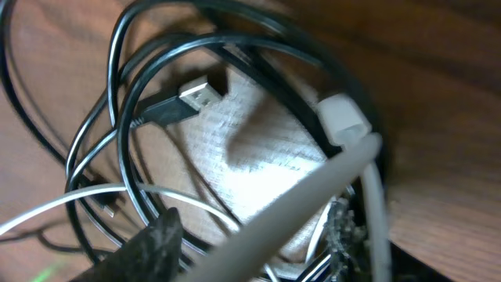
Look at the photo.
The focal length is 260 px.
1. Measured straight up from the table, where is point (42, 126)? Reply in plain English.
It's 0.0 centimeters up.
